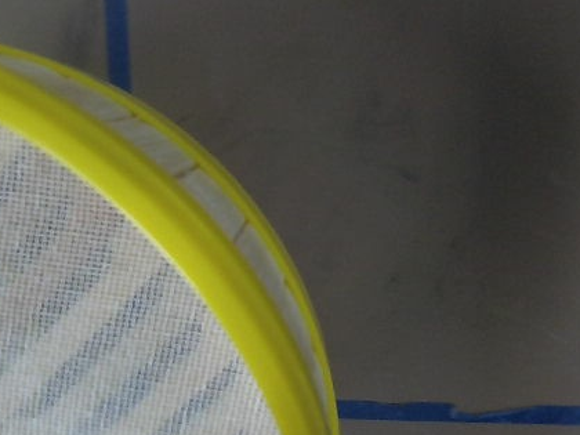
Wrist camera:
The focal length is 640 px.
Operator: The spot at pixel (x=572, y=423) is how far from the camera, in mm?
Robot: Roughly 306 millimetres from the viewpoint.
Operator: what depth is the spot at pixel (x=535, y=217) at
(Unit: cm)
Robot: It's about 29.1 centimetres away.
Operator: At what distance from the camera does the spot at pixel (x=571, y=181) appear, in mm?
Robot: The camera is 288 millimetres from the spot at pixel (x=571, y=181).
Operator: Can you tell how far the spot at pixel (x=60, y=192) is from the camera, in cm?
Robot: About 14.1 centimetres.
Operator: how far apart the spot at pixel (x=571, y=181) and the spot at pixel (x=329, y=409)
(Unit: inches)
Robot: That's roughly 7.7 inches.
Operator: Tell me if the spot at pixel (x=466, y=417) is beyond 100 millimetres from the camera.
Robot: Yes.
